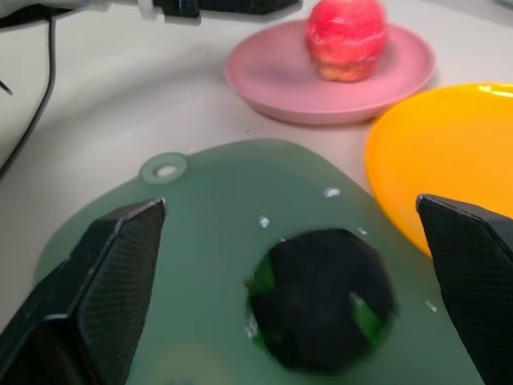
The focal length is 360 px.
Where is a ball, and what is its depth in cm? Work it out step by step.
Location: (324, 302)
Edges: (292, 236), (346, 369)
Apparent size = sqrt((346 - 292)^2 + (369 - 236)^2) = 144 px
Real size ≈ 6.0 cm
Depth = focal length * real size / apparent size = 360 * 6.0 / 144 = 15.0 cm
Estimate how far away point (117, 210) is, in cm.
8.2
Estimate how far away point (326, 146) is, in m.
0.283
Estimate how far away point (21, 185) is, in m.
0.287
